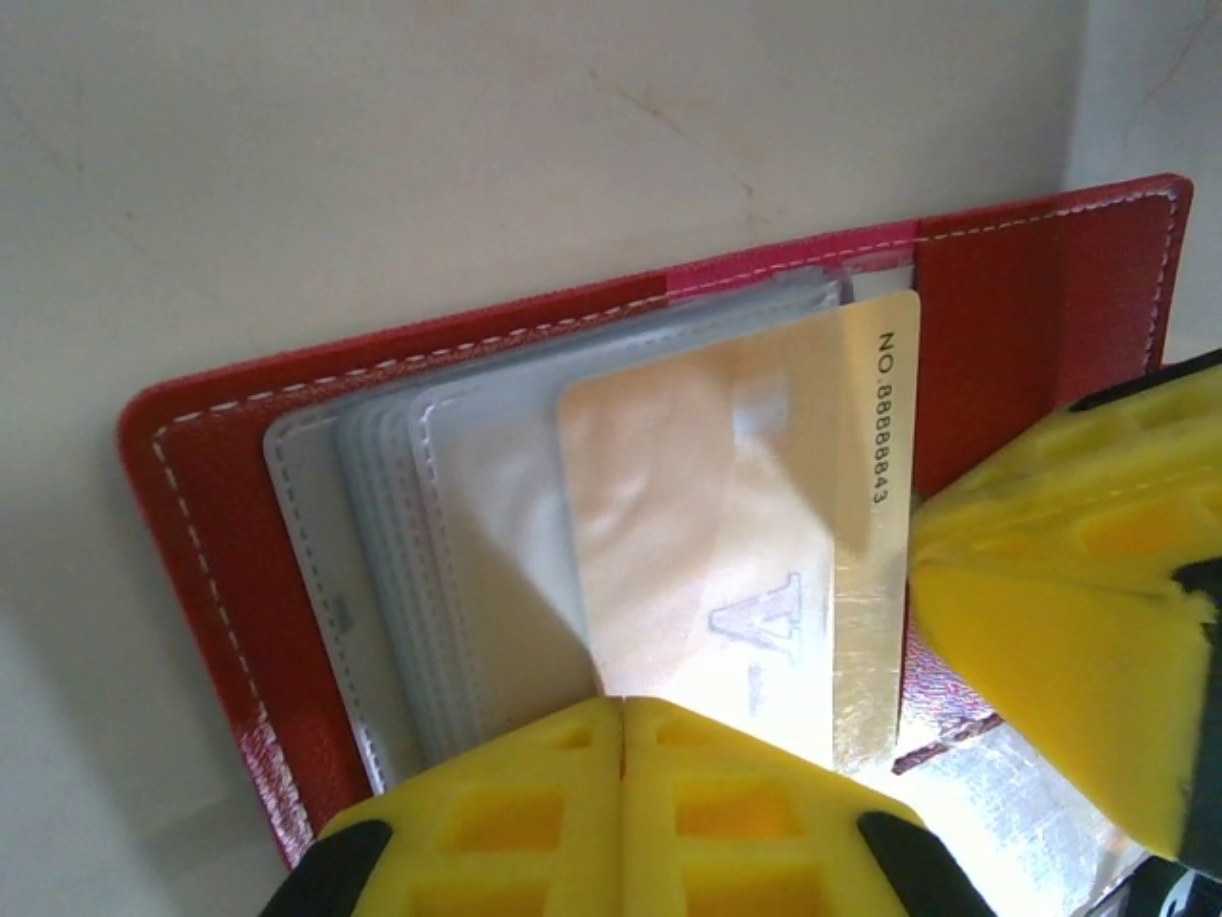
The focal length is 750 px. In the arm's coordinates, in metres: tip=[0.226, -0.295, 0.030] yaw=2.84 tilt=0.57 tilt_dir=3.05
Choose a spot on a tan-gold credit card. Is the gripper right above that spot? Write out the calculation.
Tan-gold credit card: at (764, 497)
Where the gripper would land: (572, 681)
Error right in the image ≈ 0.021 m
Error up in the image ≈ 0.027 m
Image right, in the arm's axes = (cos(yaw), sin(yaw)) = (cos(2.84), sin(2.84)) = (-0.955, 0.297)
Image up, in the arm's axes = (-sin(yaw), cos(yaw)) = (-0.297, -0.955)
Move = error right × image right + error up × image up = 0.021 × (-0.955, 0.297) + 0.027 × (-0.297, -0.955) = (-0.028, -0.020) m
New position = tip + move = (0.226, -0.295) + (-0.028, -0.020) = (0.198, -0.315) m
Distance to move = √((-0.028)² + (-0.020)²) = 0.034 m
Lined up (within 0.02 m)? 0.034 ≥ 0.02, so no
